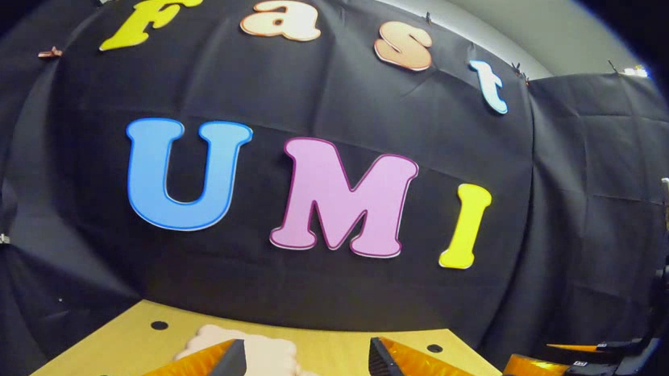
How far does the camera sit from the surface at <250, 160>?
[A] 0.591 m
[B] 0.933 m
A
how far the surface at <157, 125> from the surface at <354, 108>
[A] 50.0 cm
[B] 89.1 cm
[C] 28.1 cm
A
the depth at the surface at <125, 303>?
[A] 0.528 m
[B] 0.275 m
A
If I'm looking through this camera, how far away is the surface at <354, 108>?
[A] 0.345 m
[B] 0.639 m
B
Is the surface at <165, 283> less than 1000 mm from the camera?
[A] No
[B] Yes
B
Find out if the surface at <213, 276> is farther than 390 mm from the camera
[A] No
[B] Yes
B
